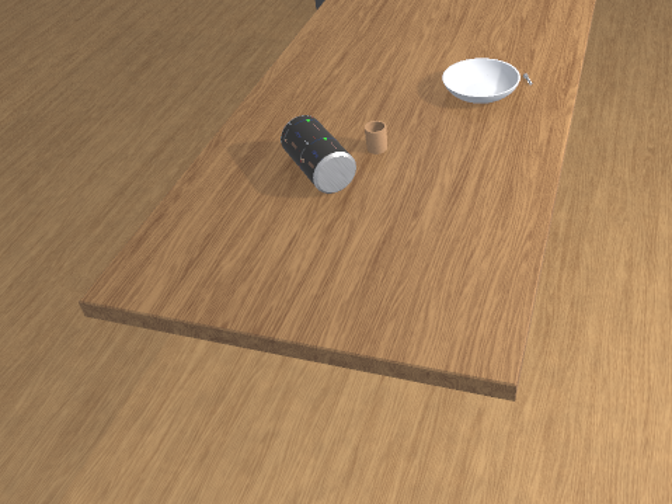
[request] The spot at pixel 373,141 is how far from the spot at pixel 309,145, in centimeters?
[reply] 11.1 centimetres
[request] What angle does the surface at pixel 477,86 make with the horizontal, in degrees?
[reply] 2 deg
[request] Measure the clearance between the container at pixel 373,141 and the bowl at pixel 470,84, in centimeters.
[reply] 14.6 centimetres
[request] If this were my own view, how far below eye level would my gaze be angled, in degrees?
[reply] 42 deg
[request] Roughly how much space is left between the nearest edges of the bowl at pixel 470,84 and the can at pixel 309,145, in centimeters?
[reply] 22.3 centimetres
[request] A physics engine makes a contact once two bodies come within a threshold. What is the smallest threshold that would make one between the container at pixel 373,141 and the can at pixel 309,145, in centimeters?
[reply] 5.0 centimetres
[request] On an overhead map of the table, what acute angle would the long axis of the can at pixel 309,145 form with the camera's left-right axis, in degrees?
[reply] 64 deg
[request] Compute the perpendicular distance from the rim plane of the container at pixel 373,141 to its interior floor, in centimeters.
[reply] 3.7 centimetres
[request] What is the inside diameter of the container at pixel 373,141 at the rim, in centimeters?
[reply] 2.7 centimetres
